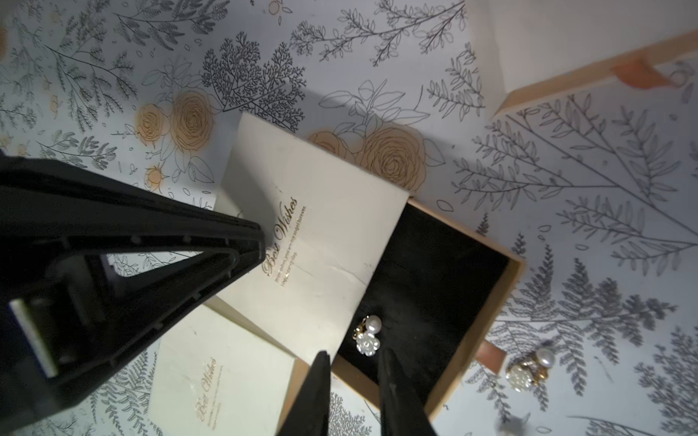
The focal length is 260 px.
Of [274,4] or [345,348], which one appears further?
[274,4]

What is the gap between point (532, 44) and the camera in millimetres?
89

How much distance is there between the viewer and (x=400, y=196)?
0.351 ft

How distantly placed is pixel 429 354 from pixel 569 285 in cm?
7.3

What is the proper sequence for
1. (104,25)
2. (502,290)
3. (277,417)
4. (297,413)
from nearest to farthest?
(297,413)
(502,290)
(277,417)
(104,25)

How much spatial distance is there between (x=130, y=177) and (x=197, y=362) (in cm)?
15.4

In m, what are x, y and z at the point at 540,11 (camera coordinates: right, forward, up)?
(0.066, 0.088, 0.066)

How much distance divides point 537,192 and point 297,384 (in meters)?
0.149

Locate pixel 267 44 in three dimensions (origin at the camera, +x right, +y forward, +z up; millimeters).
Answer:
(-51, 162, 102)

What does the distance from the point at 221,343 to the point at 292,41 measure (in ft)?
0.558

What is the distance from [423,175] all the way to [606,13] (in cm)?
8.1

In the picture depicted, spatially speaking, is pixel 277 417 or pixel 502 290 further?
pixel 277 417

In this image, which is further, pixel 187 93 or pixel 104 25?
pixel 104 25

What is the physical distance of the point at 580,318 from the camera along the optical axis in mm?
119

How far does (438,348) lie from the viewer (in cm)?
12.0

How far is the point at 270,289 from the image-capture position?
13.1 centimetres

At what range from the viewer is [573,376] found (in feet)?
0.399

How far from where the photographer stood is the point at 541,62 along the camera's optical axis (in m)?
0.089

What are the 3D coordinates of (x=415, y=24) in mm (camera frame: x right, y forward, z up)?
(35, 133, 94)

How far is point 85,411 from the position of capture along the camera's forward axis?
9.89 inches

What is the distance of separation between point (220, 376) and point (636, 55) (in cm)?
22.6

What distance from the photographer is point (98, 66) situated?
21.4 centimetres

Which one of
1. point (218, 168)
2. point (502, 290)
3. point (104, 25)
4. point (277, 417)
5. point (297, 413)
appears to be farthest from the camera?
point (104, 25)
